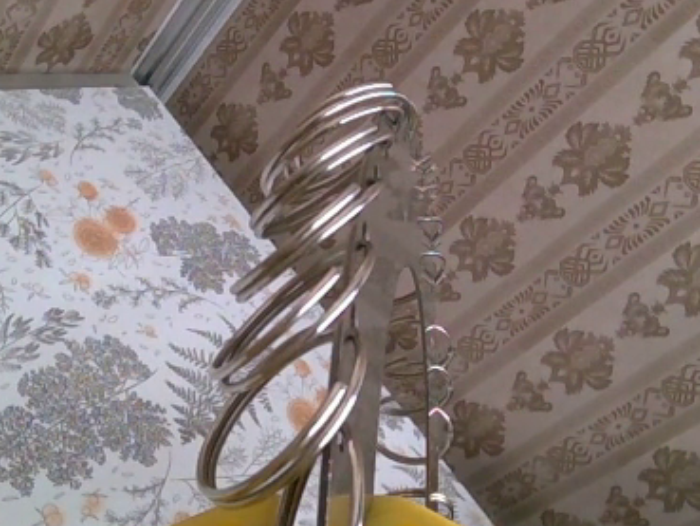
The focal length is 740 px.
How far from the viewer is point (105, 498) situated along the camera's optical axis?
468 mm

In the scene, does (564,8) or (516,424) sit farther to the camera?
(516,424)

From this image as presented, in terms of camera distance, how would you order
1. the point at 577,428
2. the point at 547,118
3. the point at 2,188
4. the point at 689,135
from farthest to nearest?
the point at 577,428 → the point at 547,118 → the point at 689,135 → the point at 2,188

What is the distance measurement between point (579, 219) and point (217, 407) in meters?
0.371

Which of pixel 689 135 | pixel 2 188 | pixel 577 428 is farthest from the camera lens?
pixel 577 428

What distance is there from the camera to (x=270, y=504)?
88 mm

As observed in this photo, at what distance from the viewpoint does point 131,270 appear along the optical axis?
2.019 feet

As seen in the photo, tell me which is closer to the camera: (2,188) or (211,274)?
(2,188)

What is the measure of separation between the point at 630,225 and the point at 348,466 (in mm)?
647

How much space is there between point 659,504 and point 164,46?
2.307ft

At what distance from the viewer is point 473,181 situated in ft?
2.409

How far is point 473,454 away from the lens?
795mm

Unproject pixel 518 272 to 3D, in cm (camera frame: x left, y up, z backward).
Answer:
(-16.3, -0.9, -73.4)

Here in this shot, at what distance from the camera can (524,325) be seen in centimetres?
74.1

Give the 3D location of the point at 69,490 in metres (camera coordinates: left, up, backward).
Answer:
(0.177, -0.144, -0.454)

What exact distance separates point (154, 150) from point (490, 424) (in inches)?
17.64

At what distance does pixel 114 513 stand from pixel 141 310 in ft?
0.589

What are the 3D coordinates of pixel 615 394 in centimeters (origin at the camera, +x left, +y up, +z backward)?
(-25.1, -12.4, -71.7)

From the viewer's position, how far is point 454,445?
2.636ft

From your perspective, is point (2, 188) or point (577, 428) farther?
point (577, 428)

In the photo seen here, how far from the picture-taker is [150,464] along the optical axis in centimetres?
50.9

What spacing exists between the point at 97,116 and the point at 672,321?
1.890ft

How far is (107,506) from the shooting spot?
46.6 centimetres
